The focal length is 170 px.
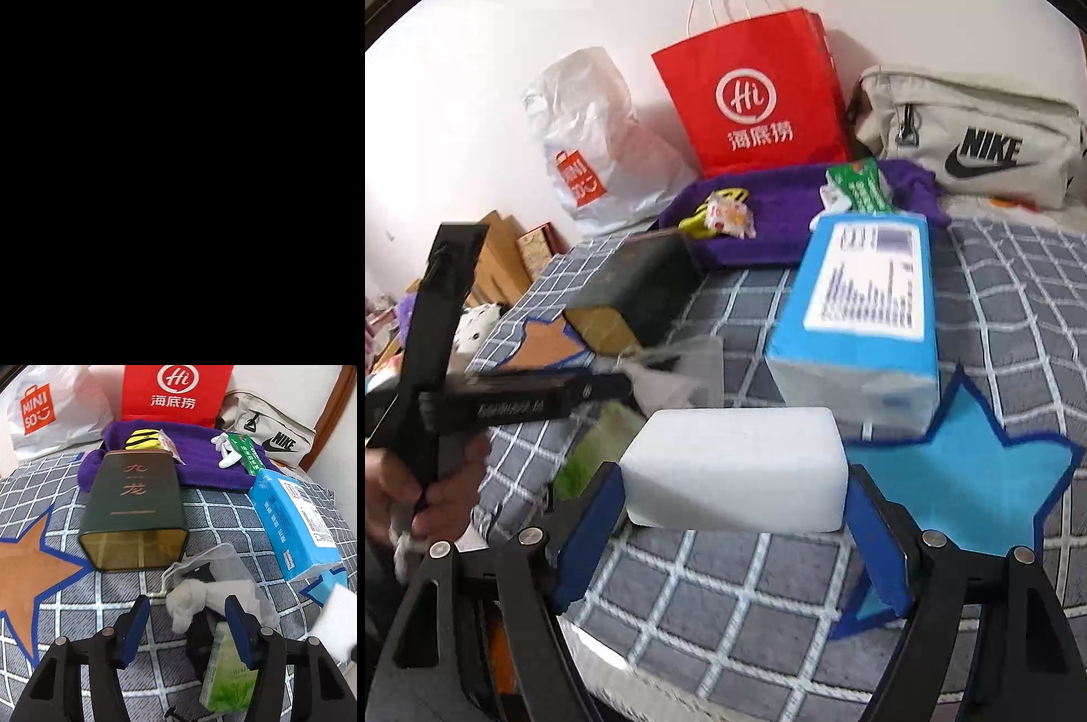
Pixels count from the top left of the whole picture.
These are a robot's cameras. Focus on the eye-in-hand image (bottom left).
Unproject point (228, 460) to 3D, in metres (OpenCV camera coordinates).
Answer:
(0.090, -0.155, 0.276)

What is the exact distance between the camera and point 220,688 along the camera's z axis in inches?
3.30

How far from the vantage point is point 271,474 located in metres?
0.202

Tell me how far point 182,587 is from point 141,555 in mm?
41

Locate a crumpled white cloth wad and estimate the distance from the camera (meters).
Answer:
[187,607], 0.125 meters

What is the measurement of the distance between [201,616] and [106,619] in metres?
0.082

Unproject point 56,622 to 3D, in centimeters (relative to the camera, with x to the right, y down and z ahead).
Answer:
(-11.0, 6.6, 10.9)

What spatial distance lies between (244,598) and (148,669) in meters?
0.102

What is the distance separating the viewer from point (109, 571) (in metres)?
0.147

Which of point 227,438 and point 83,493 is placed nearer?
point 83,493

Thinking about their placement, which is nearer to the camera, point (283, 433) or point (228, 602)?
point (228, 602)

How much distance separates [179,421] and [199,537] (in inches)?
12.19

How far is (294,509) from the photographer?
0.549ft

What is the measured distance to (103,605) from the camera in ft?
0.422

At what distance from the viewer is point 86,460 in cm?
17.9

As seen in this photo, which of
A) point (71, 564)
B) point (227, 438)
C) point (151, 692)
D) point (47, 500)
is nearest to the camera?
point (151, 692)

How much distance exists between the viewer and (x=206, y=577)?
0.158 m

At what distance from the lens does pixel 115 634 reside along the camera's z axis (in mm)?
69
